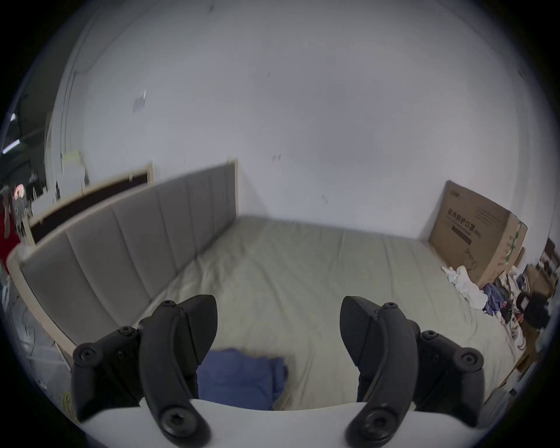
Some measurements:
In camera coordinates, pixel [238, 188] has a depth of 1.123m.
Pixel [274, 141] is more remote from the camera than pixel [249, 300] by 0.431m.
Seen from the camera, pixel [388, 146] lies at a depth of 0.808m.
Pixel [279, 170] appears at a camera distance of 1.024m.
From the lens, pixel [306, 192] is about 1.051m away.
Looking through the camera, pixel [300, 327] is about 0.432m away.
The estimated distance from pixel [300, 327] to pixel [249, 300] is 0.193m.
